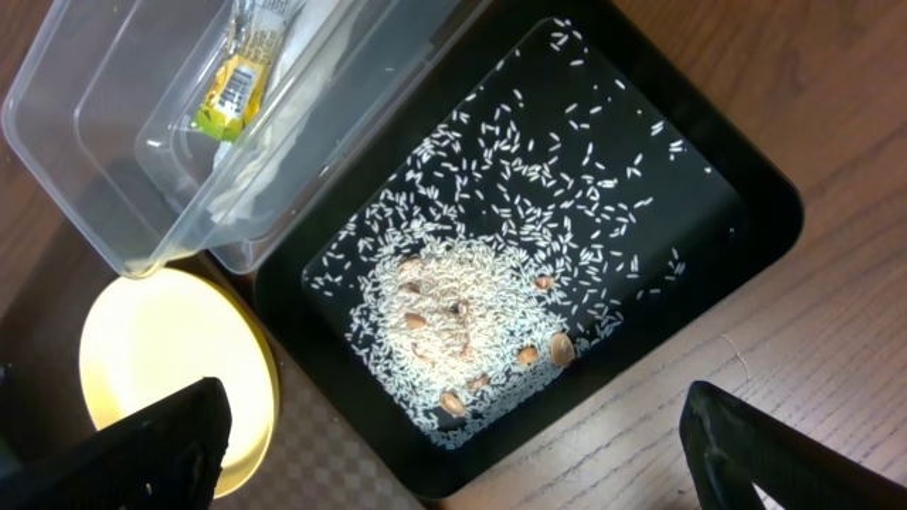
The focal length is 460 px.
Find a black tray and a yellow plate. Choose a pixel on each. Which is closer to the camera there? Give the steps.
Black tray: pixel (751, 221), depth ≈ 24.7 cm
Yellow plate: pixel (167, 333), depth ≈ 36.6 cm
Depths: 24.7 < 36.6
Closer: black tray
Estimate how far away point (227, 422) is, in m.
0.099
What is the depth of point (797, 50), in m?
0.231
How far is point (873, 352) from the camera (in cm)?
24.0
